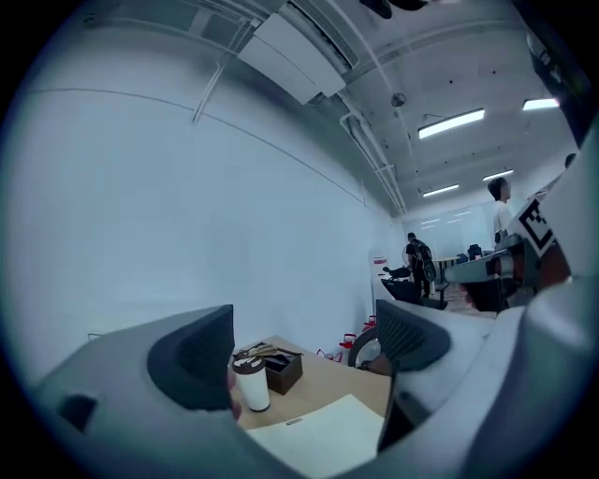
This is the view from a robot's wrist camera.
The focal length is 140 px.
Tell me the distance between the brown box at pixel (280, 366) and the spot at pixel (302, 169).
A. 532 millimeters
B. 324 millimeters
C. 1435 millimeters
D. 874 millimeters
C
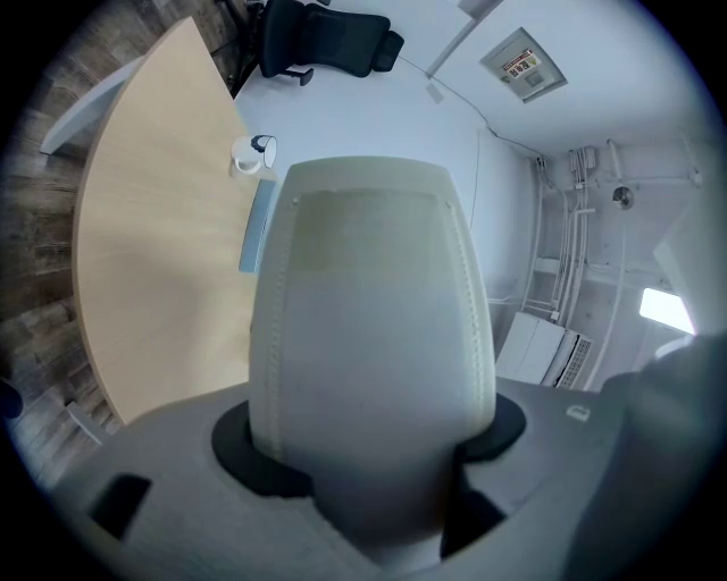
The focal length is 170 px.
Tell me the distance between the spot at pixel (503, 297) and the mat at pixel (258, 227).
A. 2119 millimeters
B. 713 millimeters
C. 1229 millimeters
A
